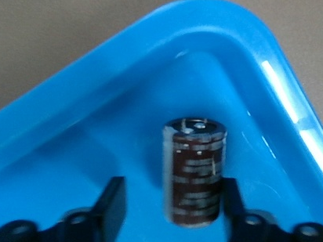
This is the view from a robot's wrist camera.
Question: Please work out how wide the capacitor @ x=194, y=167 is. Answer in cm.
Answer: Around 2.7 cm.

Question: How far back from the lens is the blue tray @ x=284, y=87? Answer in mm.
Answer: Around 125 mm.

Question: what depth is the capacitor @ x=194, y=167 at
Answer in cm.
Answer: Around 13.2 cm.

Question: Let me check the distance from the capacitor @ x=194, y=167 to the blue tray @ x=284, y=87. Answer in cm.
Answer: Around 5.1 cm.

